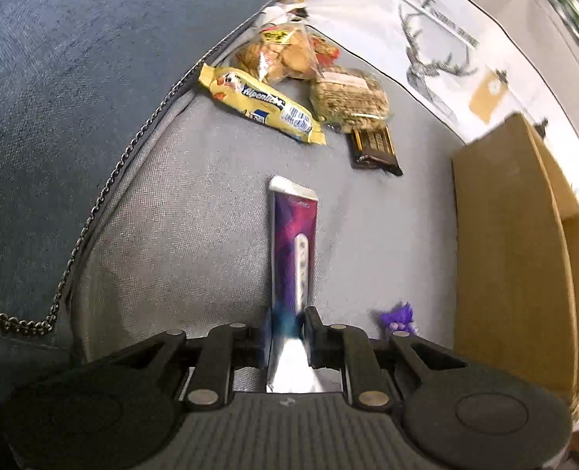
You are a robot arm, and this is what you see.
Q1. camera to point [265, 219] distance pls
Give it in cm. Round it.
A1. 20 cm

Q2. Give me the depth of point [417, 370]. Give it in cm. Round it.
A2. 7 cm

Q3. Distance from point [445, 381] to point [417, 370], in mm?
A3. 9 mm

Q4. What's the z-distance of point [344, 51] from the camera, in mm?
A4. 350 mm

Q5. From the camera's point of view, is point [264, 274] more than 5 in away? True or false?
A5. true

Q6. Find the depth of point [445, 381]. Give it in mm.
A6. 57 mm

